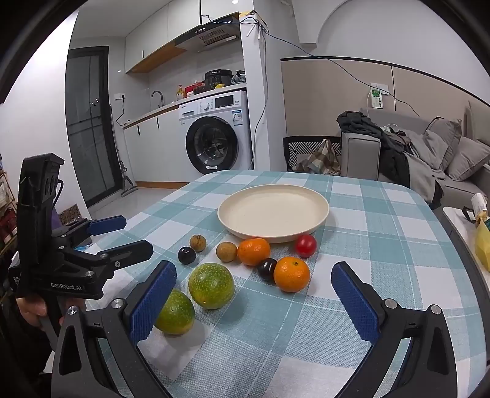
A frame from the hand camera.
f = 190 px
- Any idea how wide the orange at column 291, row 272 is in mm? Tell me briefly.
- Around 36 millimetres across.
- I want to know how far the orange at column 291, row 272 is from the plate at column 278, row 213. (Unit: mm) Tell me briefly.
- About 164 millimetres apart.
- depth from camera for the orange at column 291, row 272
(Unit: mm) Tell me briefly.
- Depth: 167 millimetres.
